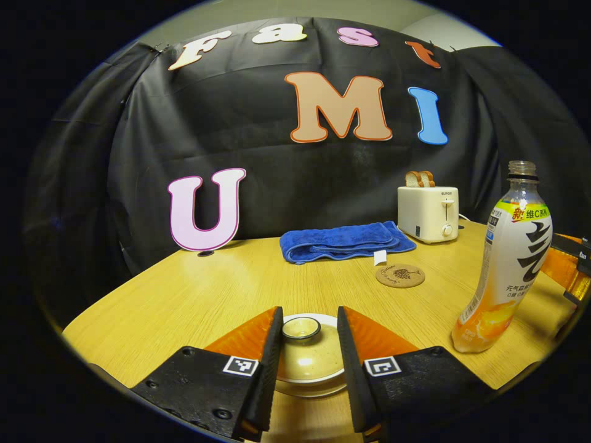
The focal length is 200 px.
The camera sees the coaster at 399,275 at a depth of 0.285 m.
The distance from the teacup lid at 300,330 to the coaster at 399,275 is 0.243 m.
A string stretched from the surface at 285,125 to the surface at 208,170 would measure 0.308 m.
Looking at the teacup lid at 300,330 and the surface at 457,208, the camera sits closer to the teacup lid at 300,330.
How much farther the surface at 422,93 is than the surface at 178,290 from the camera: 0.173 m.
